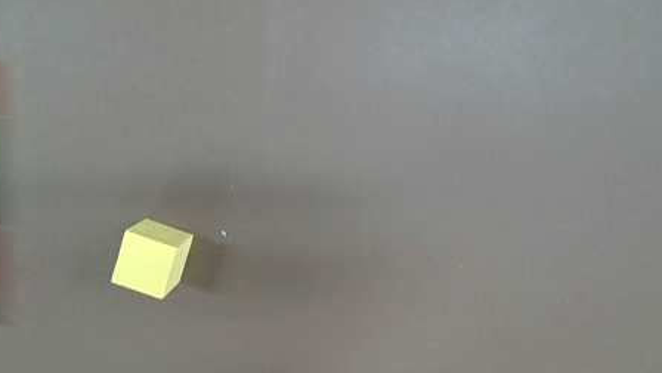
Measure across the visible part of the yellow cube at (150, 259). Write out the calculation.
True size ~ 8.2 cm
Opposite edges: (140, 292), (163, 223)
Size in pixels = sqrt((163 - 140)**2 + (292 - 223)**2) = 73 px
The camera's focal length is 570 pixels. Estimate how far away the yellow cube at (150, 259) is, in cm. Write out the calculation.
Depth = focal length * true size / size in pixels = 570 * 8.2 / 73 = 64.0 cm
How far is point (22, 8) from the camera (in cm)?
63.8
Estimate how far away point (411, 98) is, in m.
0.64
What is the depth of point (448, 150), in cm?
64.9
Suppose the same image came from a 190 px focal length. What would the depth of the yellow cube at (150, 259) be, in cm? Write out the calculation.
Depth = focal length * true size / size in pixels = 190 * 8.2 / 73 = 21.3 cm
